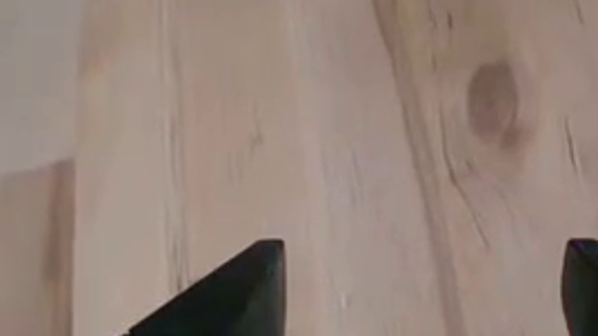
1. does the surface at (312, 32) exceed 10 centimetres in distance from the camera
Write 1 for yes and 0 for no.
1
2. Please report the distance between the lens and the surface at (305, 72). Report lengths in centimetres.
25.6
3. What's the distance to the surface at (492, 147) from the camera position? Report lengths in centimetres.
22.4
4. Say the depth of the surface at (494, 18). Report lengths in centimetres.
23.8
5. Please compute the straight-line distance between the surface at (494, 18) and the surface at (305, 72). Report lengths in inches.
2.7
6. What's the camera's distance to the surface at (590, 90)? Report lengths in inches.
8.6
